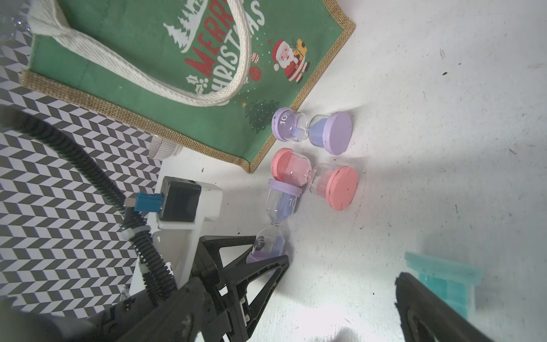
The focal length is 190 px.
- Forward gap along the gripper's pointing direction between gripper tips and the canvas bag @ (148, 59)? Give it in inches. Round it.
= 6
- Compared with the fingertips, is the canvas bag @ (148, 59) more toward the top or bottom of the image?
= top
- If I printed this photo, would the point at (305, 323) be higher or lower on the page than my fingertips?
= lower
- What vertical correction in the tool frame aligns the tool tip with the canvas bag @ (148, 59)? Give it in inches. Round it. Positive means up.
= 4
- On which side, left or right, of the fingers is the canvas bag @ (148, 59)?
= left
